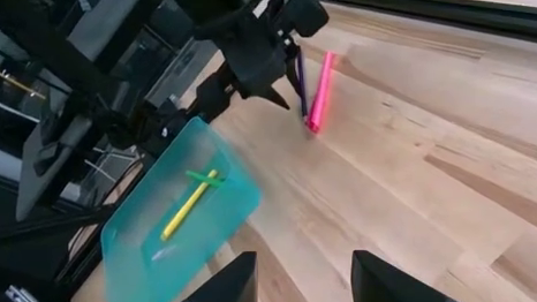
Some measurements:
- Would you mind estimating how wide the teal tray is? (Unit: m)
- 0.261 meters
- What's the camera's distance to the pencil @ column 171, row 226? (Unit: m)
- 0.589 meters
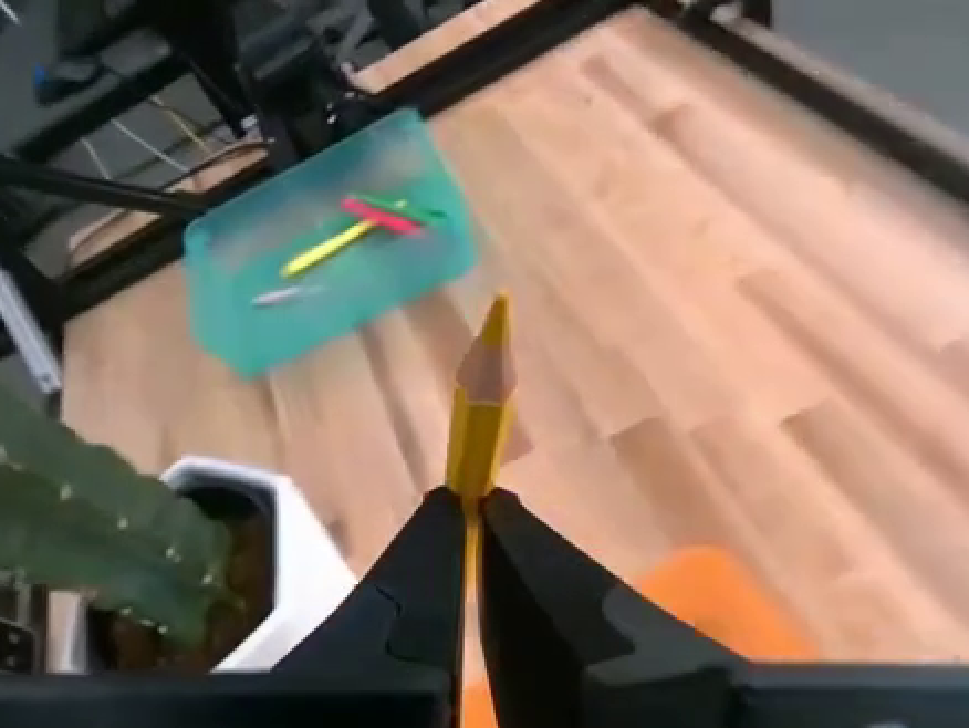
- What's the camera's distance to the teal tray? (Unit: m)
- 0.740 meters
